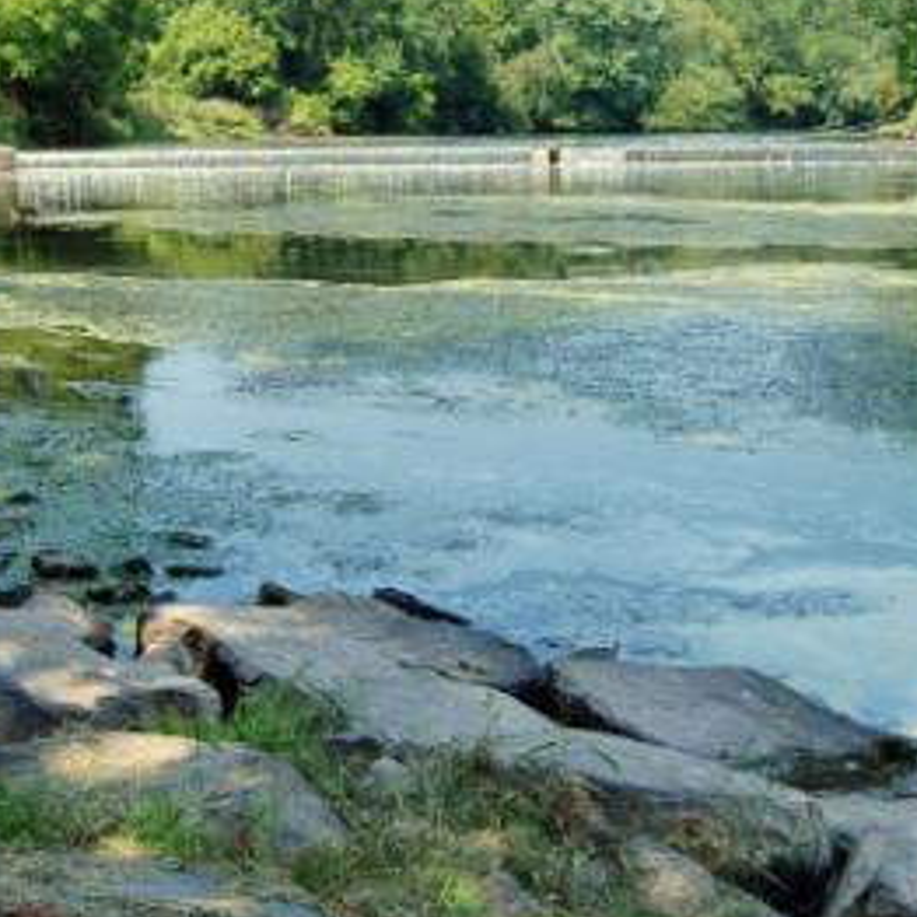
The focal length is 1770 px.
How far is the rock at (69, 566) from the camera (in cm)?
905.1
